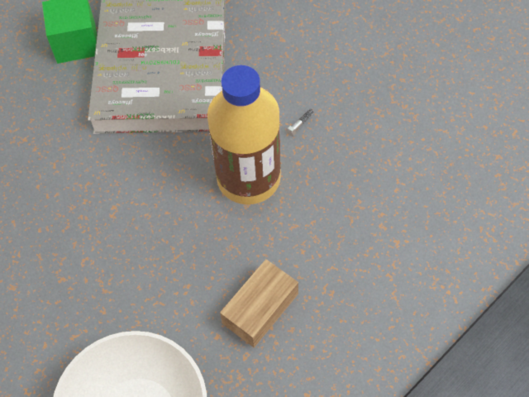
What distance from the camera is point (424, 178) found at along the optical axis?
786 mm

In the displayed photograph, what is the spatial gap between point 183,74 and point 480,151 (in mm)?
291

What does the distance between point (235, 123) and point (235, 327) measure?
0.17 metres

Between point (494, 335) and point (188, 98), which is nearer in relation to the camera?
point (494, 335)

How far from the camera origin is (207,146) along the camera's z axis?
808mm

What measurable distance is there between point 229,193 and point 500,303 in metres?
0.25

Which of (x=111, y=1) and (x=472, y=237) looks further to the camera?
(x=111, y=1)

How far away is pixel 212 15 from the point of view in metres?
0.85

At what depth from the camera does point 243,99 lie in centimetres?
65.7

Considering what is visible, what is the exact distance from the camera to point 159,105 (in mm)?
803

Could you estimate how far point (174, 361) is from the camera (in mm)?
685

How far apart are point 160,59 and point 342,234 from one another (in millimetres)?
248

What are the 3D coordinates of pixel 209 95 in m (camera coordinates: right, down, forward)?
(-0.052, -0.097, 0.807)

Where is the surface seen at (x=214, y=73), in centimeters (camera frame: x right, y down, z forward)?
(-4.8, -12.0, 81.9)

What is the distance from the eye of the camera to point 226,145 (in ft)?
2.28

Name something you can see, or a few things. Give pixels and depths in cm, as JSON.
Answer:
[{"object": "bottle", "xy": [245, 137], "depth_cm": 68.3}]

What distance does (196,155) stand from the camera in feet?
2.64

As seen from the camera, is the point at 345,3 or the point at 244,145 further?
the point at 345,3
